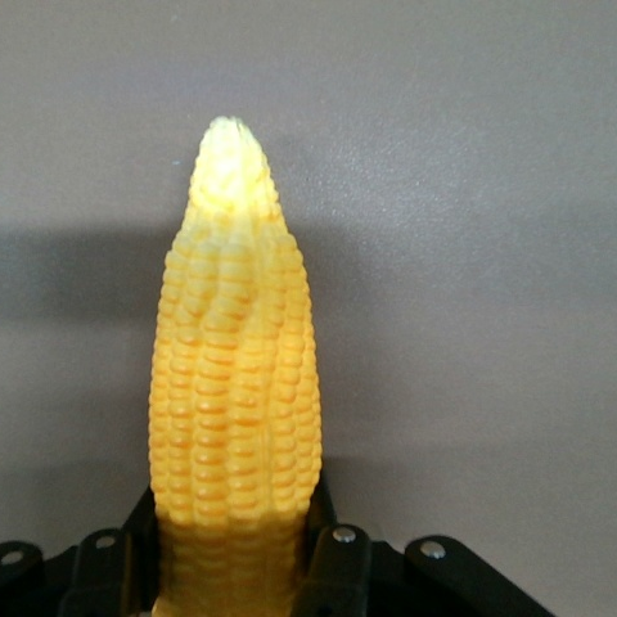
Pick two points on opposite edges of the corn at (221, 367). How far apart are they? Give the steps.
Physical size ≈ 4.1 cm
Endpoints: (153, 367), (315, 367)
Apparent size = 315 - 153 = 162 px
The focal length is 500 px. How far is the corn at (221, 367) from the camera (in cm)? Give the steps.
Depth = focal length × physical size / apparent size = 500 × 4.1 / 162 = 12.7 cm
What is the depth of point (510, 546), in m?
0.159
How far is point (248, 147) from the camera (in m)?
0.124
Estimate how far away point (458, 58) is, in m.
0.137
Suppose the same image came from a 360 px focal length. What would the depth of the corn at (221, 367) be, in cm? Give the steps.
Depth = focal length × physical size / apparent size = 360 × 4.1 / 162 = 9.1 cm
